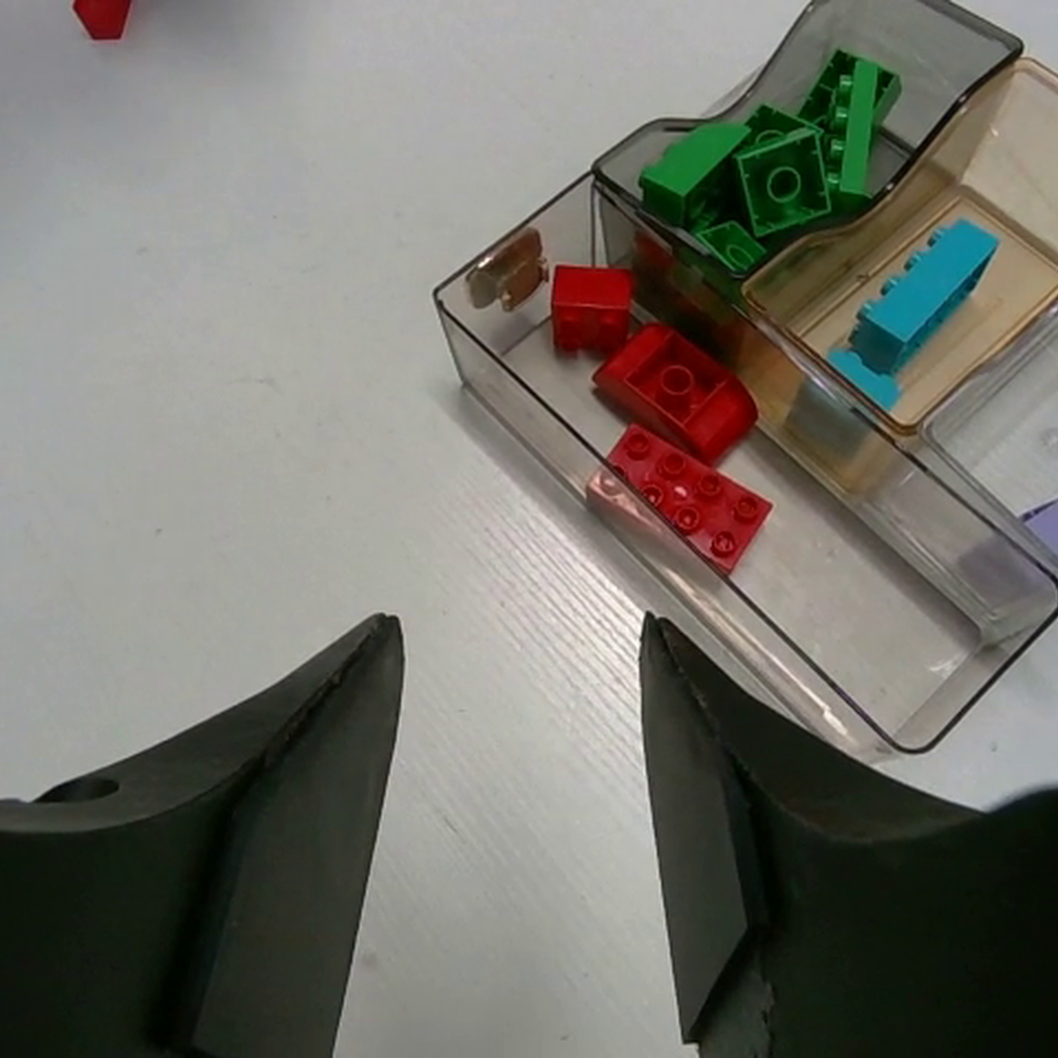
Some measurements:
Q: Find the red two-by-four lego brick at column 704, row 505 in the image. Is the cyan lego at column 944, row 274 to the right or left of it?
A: right
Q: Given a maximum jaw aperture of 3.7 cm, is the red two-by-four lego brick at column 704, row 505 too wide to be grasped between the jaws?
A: no
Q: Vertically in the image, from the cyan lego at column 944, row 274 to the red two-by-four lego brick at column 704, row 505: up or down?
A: down
